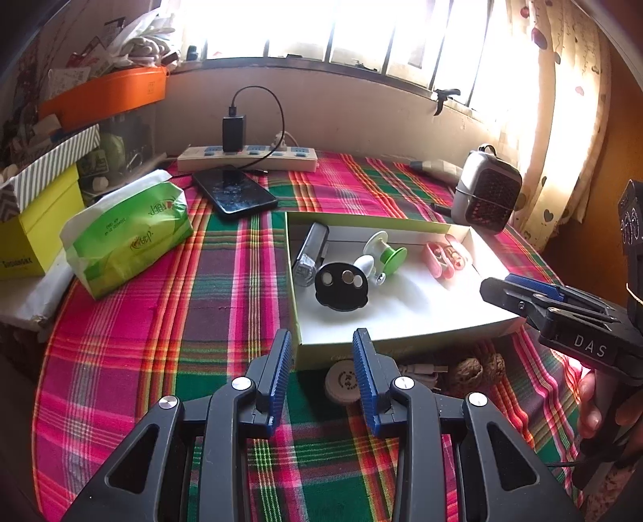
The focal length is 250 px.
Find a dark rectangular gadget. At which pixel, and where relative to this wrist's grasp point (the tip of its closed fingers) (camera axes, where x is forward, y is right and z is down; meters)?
(310, 254), offset (0.075, -0.009, -0.051)

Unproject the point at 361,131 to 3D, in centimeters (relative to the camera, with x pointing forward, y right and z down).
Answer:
(53.1, 9.8, -34.6)

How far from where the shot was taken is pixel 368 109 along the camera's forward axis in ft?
1.617

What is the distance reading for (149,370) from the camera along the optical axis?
0.135 meters

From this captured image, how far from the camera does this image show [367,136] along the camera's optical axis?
54.1cm

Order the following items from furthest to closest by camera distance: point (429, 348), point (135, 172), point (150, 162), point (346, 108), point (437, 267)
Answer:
point (346, 108), point (150, 162), point (135, 172), point (437, 267), point (429, 348)

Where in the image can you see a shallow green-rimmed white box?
(402,335)

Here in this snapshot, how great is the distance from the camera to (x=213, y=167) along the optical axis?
1.226 ft

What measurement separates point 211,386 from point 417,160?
0.689 metres

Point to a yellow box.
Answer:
(32, 237)

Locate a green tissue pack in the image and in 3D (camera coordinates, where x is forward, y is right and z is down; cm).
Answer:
(129, 233), at (17.9, -17.9, -3.7)

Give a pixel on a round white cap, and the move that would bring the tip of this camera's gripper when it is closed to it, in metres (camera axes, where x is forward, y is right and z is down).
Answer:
(342, 382), offset (0.010, 0.013, 0.032)

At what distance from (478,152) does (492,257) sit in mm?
174

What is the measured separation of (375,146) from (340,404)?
59.6 cm

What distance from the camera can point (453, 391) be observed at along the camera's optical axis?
150 millimetres

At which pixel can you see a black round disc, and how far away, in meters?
(342, 287), 0.198 meters

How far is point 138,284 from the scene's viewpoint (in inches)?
7.25

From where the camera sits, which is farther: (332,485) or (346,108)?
(346,108)

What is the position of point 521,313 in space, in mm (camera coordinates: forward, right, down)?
(119, 128, 26)

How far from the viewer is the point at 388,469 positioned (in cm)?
11.5

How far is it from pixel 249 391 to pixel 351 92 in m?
0.607

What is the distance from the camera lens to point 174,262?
21.2 cm
